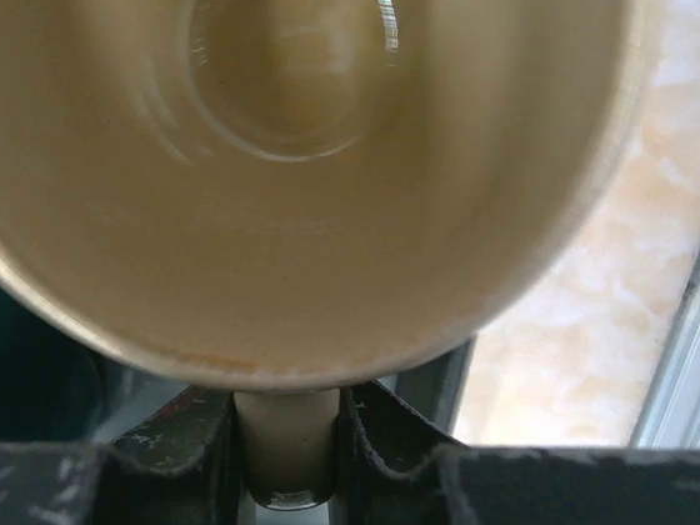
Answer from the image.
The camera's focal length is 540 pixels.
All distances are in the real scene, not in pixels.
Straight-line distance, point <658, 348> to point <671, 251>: 3.2 cm.
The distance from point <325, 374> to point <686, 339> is 15.4 cm.
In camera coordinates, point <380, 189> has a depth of 11.3 cm.
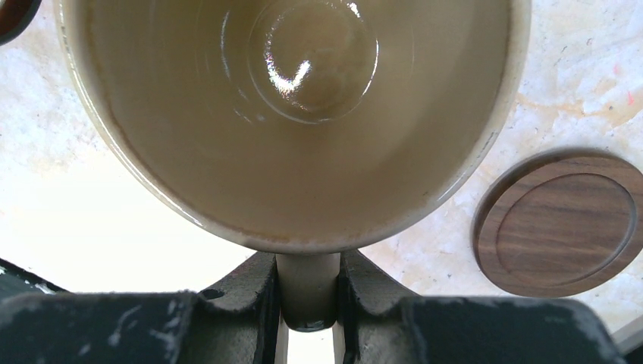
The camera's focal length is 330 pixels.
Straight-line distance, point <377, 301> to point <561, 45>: 15.0 cm.
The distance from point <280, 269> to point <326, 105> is 7.2 cm.
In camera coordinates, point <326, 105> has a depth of 13.4 cm.
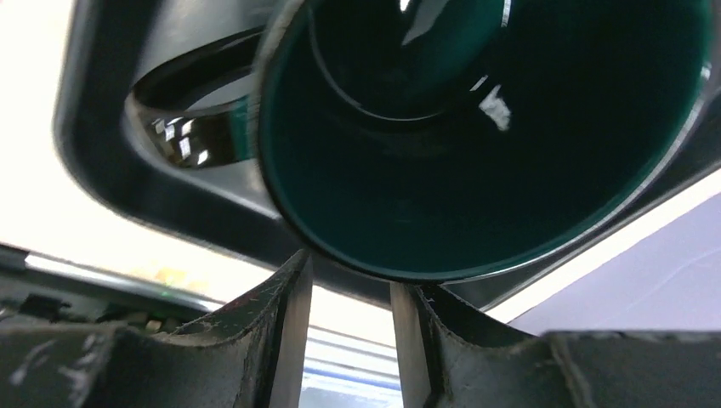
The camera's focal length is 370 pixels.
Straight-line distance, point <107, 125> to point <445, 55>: 13.5 cm.
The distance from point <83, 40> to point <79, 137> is 4.0 cm.
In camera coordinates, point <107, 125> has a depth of 14.4 cm.
